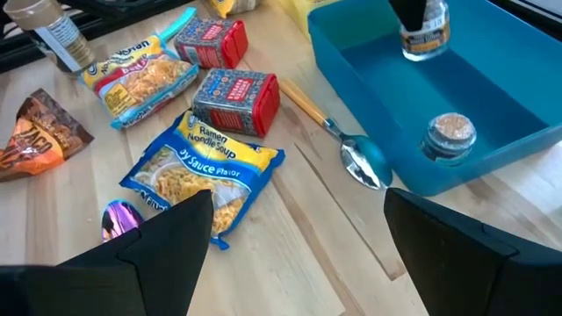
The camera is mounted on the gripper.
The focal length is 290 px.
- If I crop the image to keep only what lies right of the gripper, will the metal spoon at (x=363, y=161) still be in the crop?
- yes
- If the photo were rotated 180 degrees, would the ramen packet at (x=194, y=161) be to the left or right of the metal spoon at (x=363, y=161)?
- right
